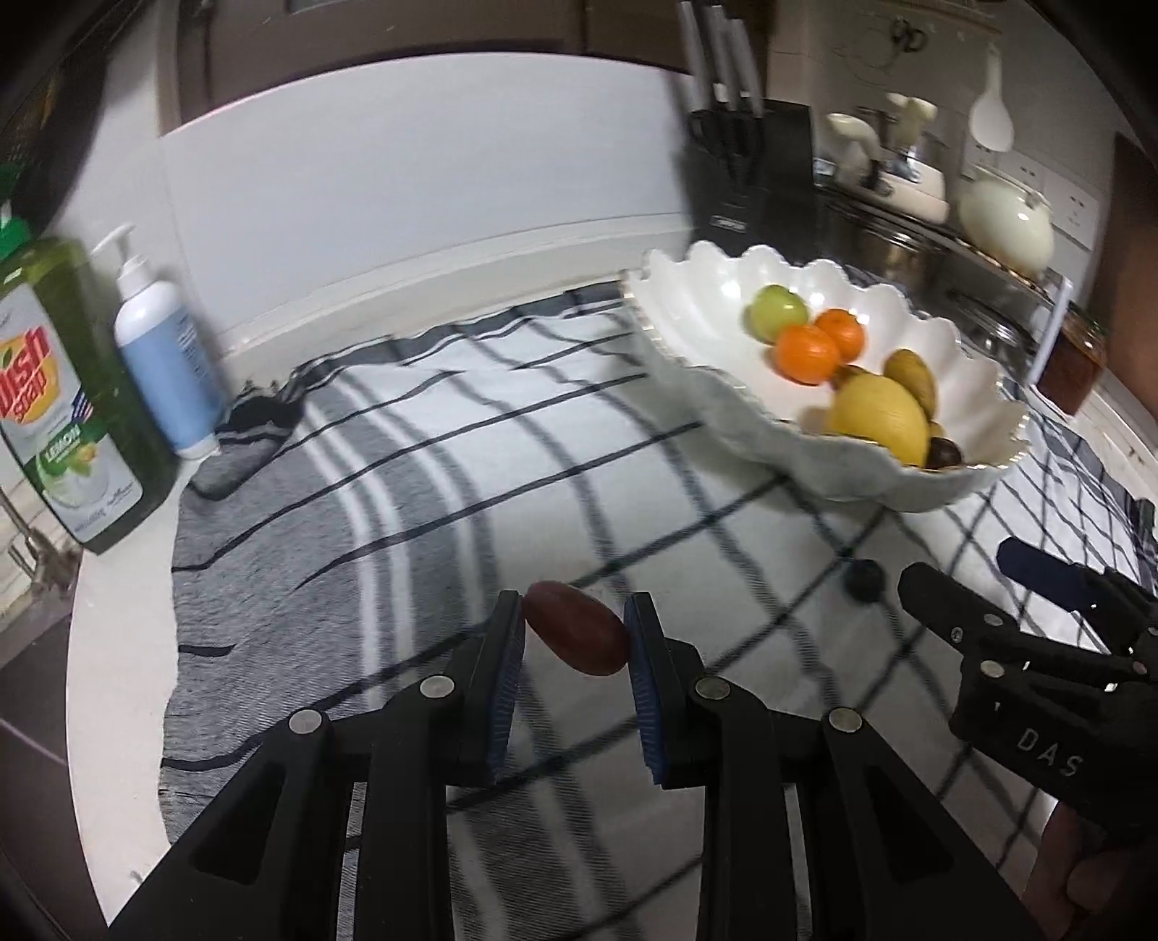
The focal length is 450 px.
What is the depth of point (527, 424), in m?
0.258
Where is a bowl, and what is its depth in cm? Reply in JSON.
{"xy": [693, 344], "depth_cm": 29.8}
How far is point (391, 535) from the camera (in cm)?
20.1
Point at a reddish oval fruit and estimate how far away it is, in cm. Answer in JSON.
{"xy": [580, 628], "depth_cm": 10.9}
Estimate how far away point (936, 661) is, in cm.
14.3
